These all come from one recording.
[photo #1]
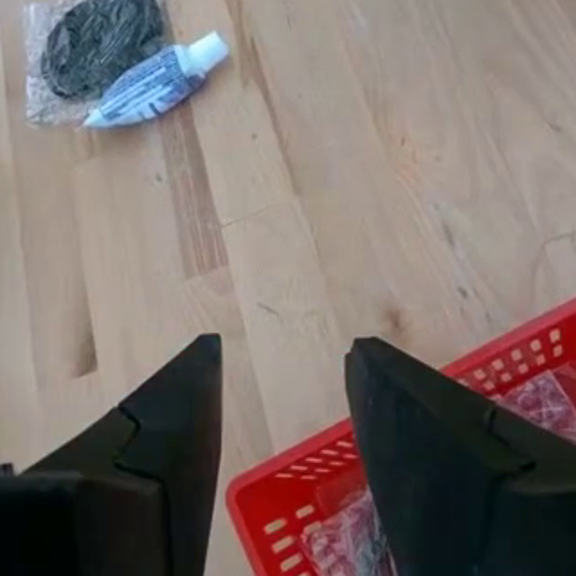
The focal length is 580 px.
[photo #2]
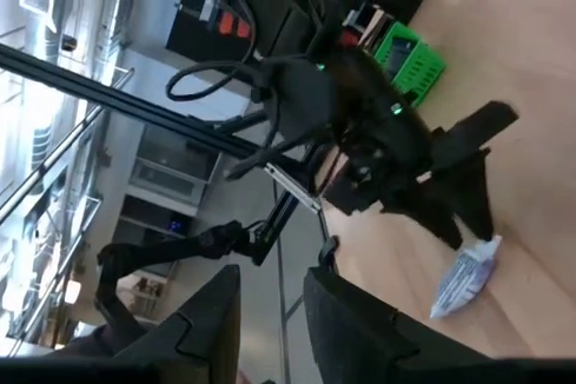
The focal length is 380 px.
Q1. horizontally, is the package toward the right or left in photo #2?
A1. right

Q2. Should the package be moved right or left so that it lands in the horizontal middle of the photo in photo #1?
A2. right

